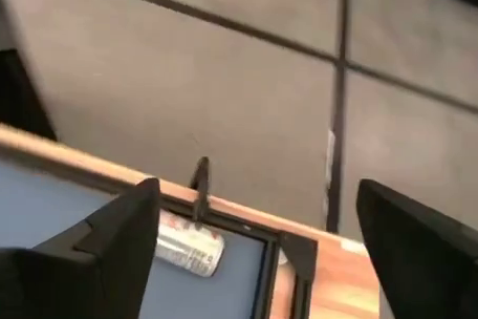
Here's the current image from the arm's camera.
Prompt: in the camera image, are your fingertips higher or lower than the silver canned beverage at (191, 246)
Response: In the camera image, the fingertips appear higher than the silver canned beverage at (191, 246).

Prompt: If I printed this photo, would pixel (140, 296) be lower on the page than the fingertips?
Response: Yes.

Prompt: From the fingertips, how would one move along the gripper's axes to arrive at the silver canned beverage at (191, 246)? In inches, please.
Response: 2.4 inches left, 8.4 inches down and 9.4 inches forward from the fingertips.

